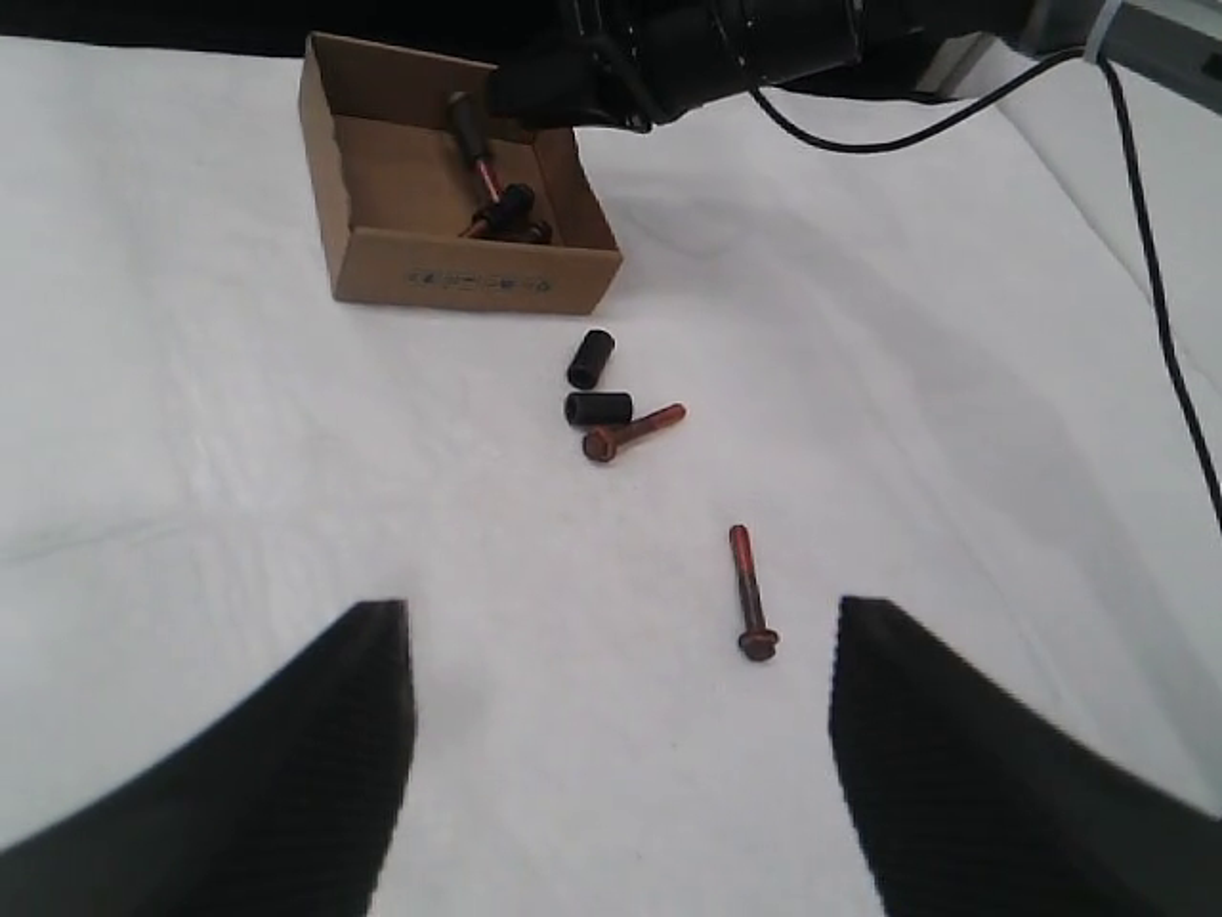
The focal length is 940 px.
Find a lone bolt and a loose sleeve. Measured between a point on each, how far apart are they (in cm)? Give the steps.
Lone bolt: at (745, 595), depth ~ 48.1 cm
Loose sleeve: at (589, 356), depth ~ 52.2 cm
Offset across the image ~ 14.9 cm
Depth offset = 52.2 - 48.1 = 4.1 cm
Straight-line distance = sqrt(offset across the image**2 + depth offset**2) = sqrt(14.9**2 + 4.1**2) = 15.5 cm
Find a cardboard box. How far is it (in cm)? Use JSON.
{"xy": [461, 277], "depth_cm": 49.9}
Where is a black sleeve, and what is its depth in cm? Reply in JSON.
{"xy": [480, 155], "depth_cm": 56.6}
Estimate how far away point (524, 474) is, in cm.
47.9
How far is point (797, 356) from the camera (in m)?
0.62
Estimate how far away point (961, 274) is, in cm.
75.2
